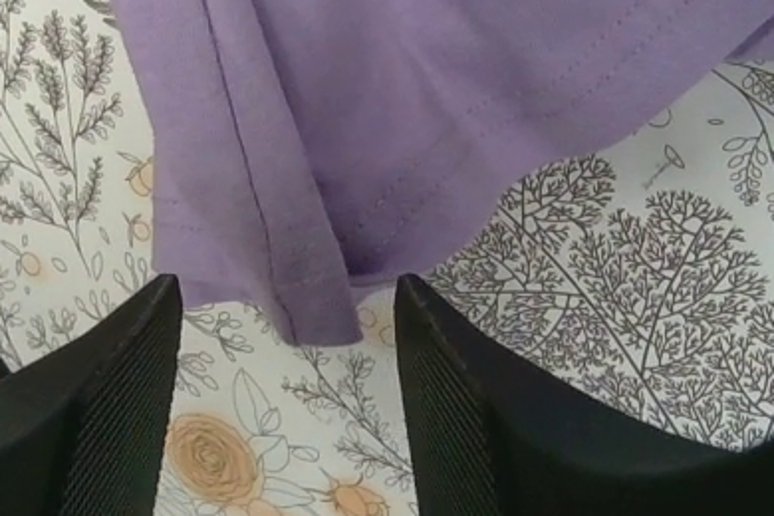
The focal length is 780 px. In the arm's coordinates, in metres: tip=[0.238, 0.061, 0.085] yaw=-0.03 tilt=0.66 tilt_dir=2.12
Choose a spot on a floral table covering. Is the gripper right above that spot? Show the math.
Floral table covering: at (717, 272)
Where the gripper would land: (305, 273)
Gap right in the picture ≈ 0.081 m
Gap up in the picture ≈ -0.014 m
Picture right, in the arm's axes = (cos(yaw), sin(yaw)) = (cos(-0.03), sin(-0.03)) = (1.000, -0.030)
Picture up, in the arm's axes = (-sin(yaw), cos(yaw)) = (0.030, 1.000)
Move = gap right × picture right + gap up × picture up = 0.081 × (1.000, -0.030) + (-0.014) × (0.030, 1.000) = (0.081, -0.016) m
Goal = tip + move = (0.238, 0.061) + (0.081, -0.016) = (0.319, 0.045) m
Distance to move = √(0.081² + (-0.016)²) = 0.083 m
Lined up (within 0.02 m)? 0.083 ≥ 0.02, so no
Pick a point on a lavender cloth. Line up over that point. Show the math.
Lavender cloth: at (391, 0)
Where the gripper would land: (305, 273)
Gap right in the picture ≈ 0.006 m
Gap up in the picture ≈ 0.050 m
Picture right, in the arm's axes = (cos(yaw), sin(yaw)) = (cos(-0.03), sin(-0.03)) = (1.000, -0.030)
Picture up, in the arm's axes = (-sin(yaw), cos(yaw)) = (0.030, 1.000)
Move = gap right × picture right + gap up × picture up = 0.006 × (1.000, -0.030) + 0.050 × (0.030, 1.000) = (0.007, 0.050) m
Goal = tip + move = (0.238, 0.061) + (0.007, 0.050) = (0.245, 0.111) m
Distance to move = √(0.007² + 0.050²) = 0.050 m
Lined up to begin with (within 0.02 m)? 0.050 ≥ 0.02, so no
